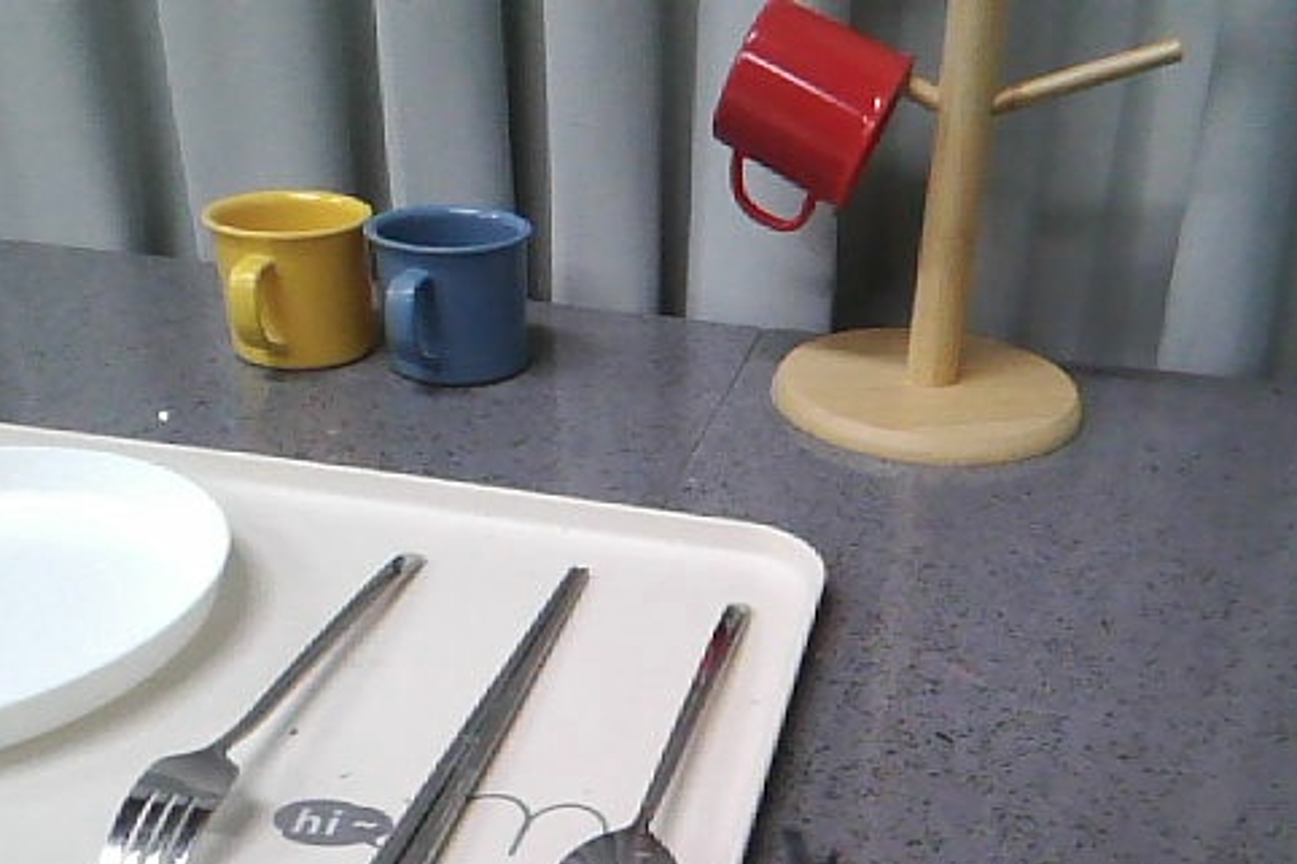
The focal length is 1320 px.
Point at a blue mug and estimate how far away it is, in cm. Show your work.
Pixel: (453, 262)
Edges: (383, 294), (526, 294)
Apparent size = 526 - 383 = 143 px
Physical size: about 6.8 cm
Depth = focal length * physical size / apparent size = 1320 * 6.8 / 143 = 62.8 cm
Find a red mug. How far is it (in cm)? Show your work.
Pixel: (811, 92)
Edges: (725, 84), (867, 155)
Apparent size = sqrt((867 - 725)^2 + (155 - 84)^2) = 159 px
Physical size: about 6.8 cm
Depth = focal length * physical size / apparent size = 1320 * 6.8 / 159 = 56.5 cm
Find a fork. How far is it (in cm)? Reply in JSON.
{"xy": [170, 800], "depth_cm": 34.3}
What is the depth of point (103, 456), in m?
0.496
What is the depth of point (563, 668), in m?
0.429
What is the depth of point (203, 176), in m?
0.759
